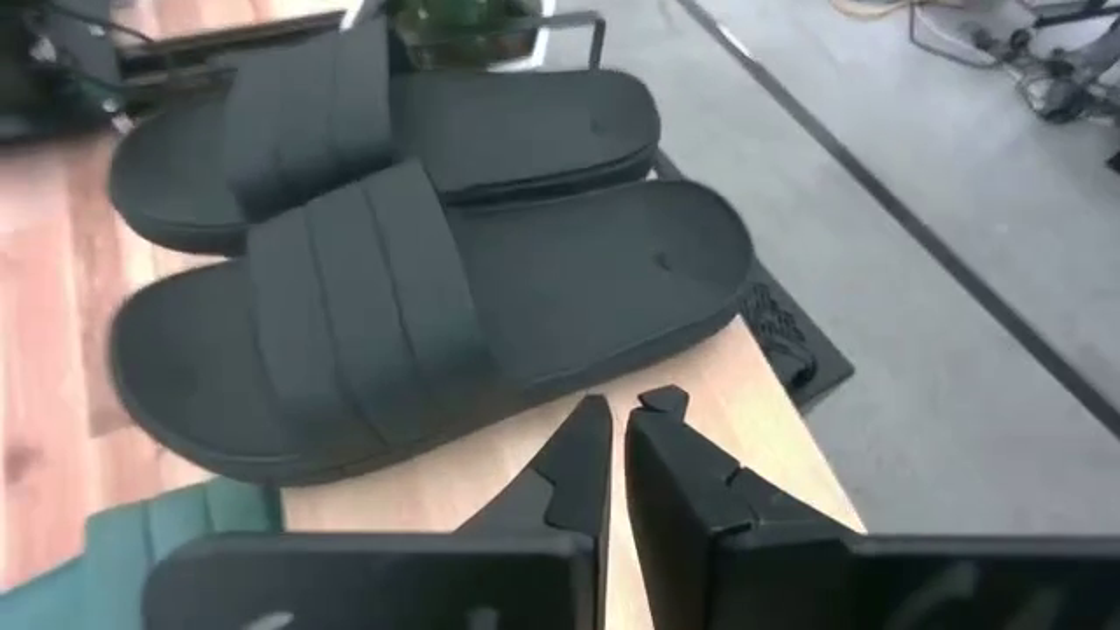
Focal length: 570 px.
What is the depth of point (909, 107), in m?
2.060
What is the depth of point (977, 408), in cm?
141.3
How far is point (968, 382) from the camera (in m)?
1.454
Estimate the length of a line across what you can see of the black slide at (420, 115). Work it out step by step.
True size ≈ 24.7 cm
Opposite edges: (111, 171), (634, 77)
Size in pixels = √((634 - 111)² + (171 - 77)²) = 531 px
